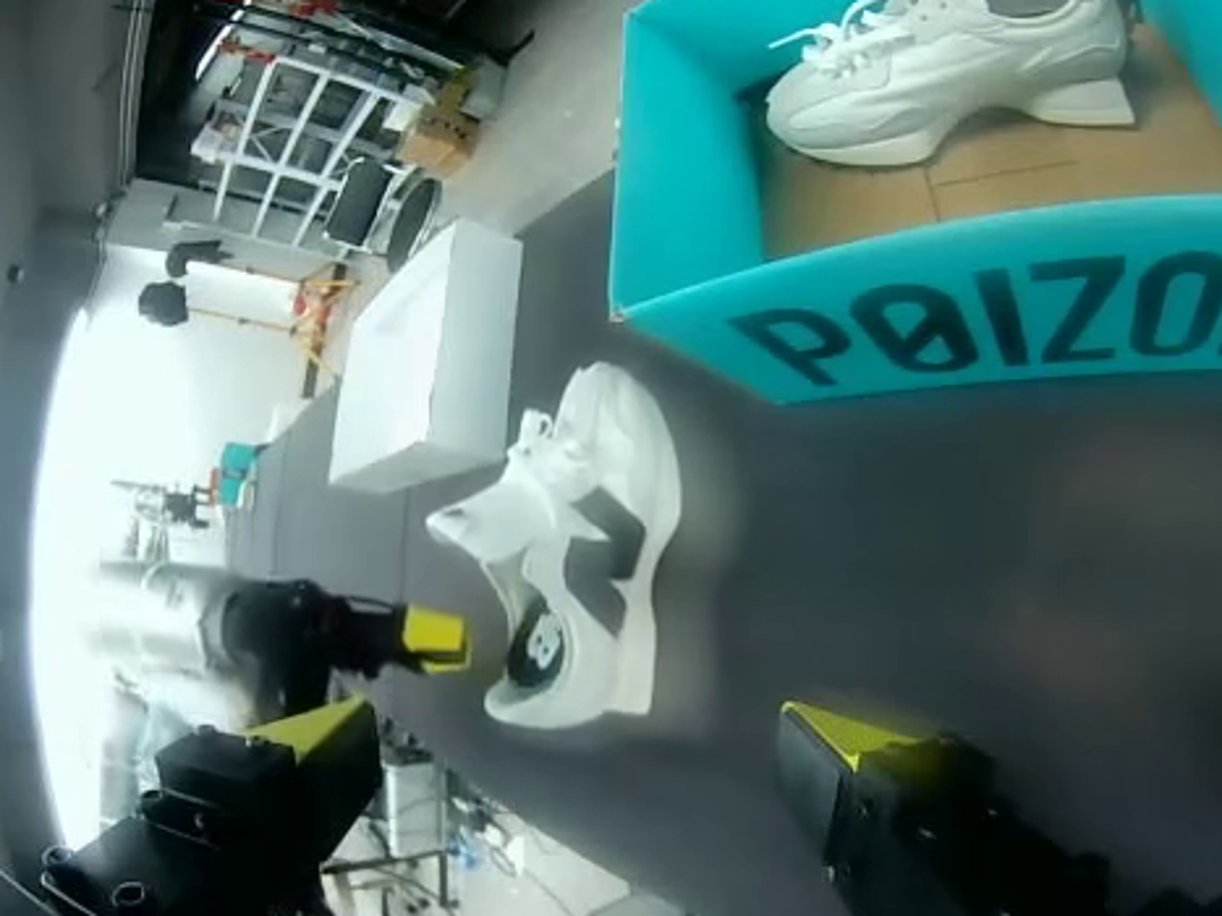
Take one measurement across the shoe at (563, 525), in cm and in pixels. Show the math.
True span ≈ 24.6 cm
Edge pixels: (527, 414), (624, 713)
Apparent span = sqrt((624 - 527)^2 + (713 - 414)^2) = 314 px
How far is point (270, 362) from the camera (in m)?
4.157
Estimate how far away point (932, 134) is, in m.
0.246
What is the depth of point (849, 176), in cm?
31.1
